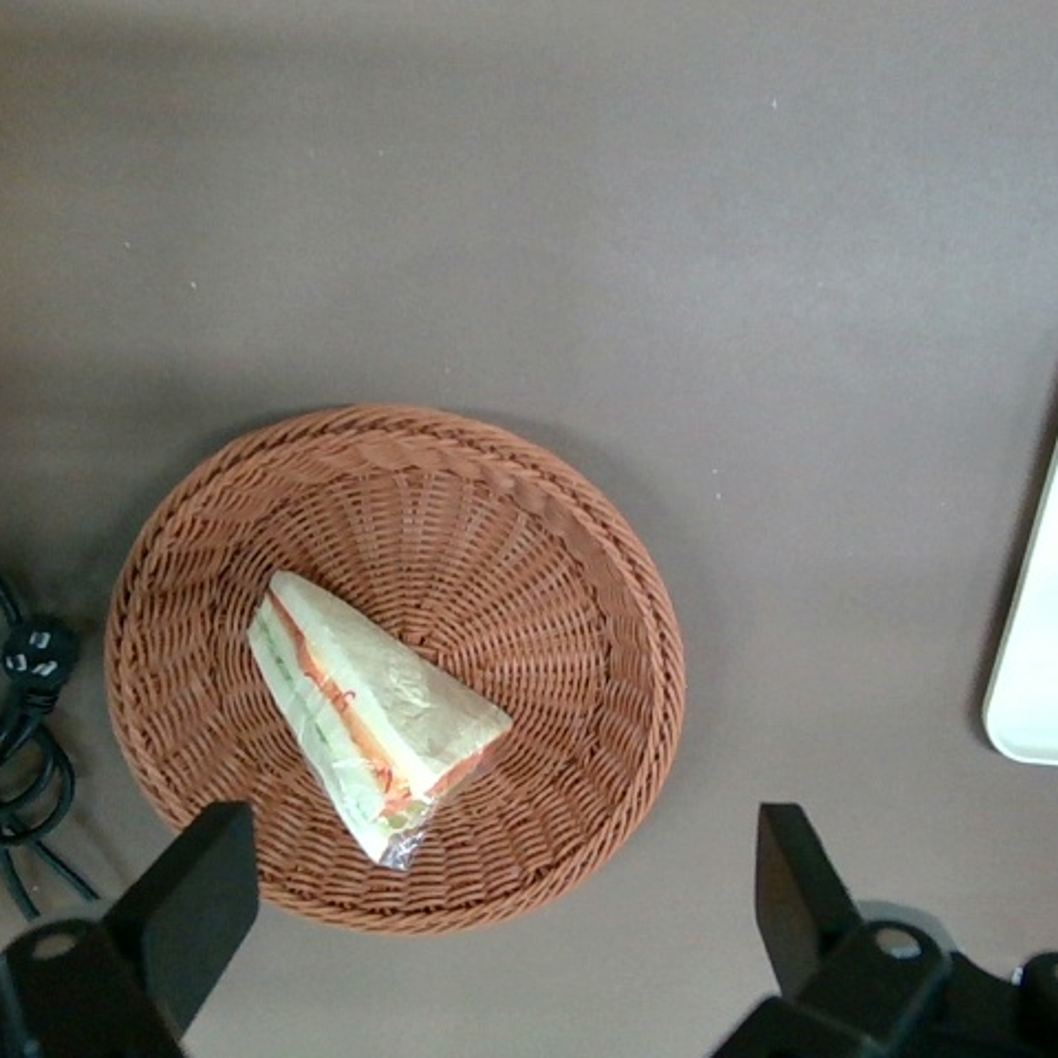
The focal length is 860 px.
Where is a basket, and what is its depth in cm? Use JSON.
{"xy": [574, 594], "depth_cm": 47.1}
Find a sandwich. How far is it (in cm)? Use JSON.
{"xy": [371, 717], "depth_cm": 39.2}
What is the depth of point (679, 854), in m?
0.532
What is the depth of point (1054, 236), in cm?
43.9
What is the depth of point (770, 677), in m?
0.501
